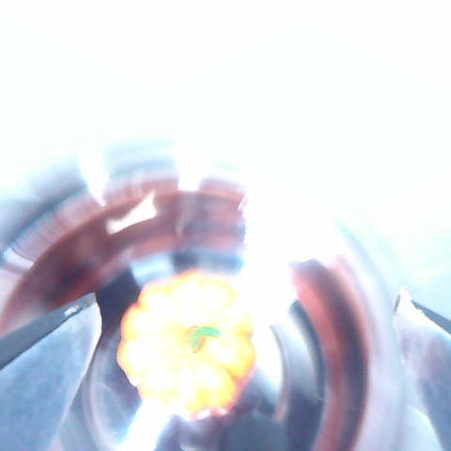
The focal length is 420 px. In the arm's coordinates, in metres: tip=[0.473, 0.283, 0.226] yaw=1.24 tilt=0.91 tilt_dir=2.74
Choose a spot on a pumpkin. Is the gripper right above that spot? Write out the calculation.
Pumpkin: pixel (185, 351)
Where the gripper would land: (226, 382)
Gap right in the image: about -0.024 m
Gap up in the image: about 0.016 m
Image right, in the arm's axes = (cos(yaw), sin(yaw)) = (cos(1.24), sin(1.24)) = (0.325, 0.946)
Image up, in the arm's axes = (-sin(yaw), cos(yaw)) = (-0.946, 0.325)
Move = gap right * image right + gap up * image up = -0.024 * (0.325, 0.946) + 0.016 * (-0.946, 0.325) = (-0.023, -0.018) m
New position = tip + move = (0.473, 0.283) + (-0.023, -0.018) = (0.450, 0.265) m
Distance to move = sqrt((-0.023)^2 + (-0.018)^2) = 0.029 m
Lined up (within 0.02 m)? 0.029 >= 0.02, so no
